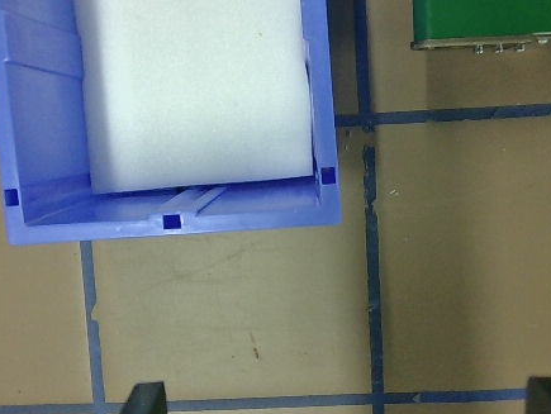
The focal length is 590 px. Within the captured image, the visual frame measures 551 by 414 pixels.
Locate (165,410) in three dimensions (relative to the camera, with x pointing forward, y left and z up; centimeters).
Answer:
(14.5, 2.6, -4.9)

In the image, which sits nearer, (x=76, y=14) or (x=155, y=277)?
(x=76, y=14)

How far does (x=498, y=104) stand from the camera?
46.0 cm

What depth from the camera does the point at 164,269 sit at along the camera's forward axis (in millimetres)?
499

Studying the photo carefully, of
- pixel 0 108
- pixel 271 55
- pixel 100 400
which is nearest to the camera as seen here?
pixel 0 108

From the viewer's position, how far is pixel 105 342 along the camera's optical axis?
513 millimetres

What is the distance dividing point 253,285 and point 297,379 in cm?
8.9

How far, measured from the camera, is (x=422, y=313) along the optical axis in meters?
0.489

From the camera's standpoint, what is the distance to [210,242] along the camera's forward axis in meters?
0.493

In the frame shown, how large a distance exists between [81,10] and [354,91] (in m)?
0.217

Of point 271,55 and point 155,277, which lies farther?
point 155,277

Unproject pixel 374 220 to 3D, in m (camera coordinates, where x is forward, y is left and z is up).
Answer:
(0.480, -0.081, -0.011)

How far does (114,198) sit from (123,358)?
148mm

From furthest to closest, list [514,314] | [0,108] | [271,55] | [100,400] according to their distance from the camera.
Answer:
[100,400], [514,314], [271,55], [0,108]

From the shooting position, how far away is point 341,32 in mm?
461

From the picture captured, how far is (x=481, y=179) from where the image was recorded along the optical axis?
469mm

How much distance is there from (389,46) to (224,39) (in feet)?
0.429

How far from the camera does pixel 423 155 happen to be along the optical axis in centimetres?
47.0

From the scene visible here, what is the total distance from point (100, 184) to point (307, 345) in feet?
0.703

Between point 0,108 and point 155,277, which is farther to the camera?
point 155,277

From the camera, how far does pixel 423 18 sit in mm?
389

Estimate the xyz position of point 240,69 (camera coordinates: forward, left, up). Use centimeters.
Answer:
(43.8, 2.7, 10.4)

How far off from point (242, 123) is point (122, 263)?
16.3 centimetres
